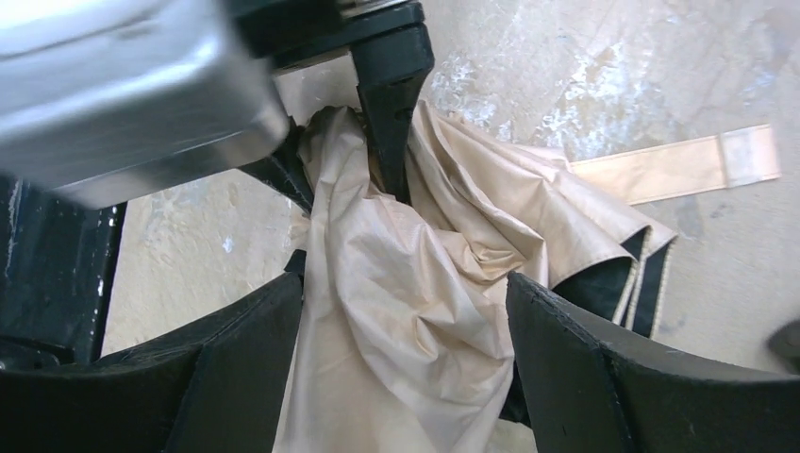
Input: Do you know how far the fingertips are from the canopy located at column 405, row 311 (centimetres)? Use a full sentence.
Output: The distance separating the canopy located at column 405, row 311 from the fingertips is 0.6 cm.
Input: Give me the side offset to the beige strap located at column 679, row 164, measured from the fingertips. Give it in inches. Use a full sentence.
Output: The horizontal offset in the image from the tool tip to the beige strap located at column 679, row 164 is 6.0 in right.
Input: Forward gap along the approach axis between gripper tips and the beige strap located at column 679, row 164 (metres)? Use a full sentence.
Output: The gripper's remaining advance to be level with the beige strap located at column 679, row 164 is 0.097 m.
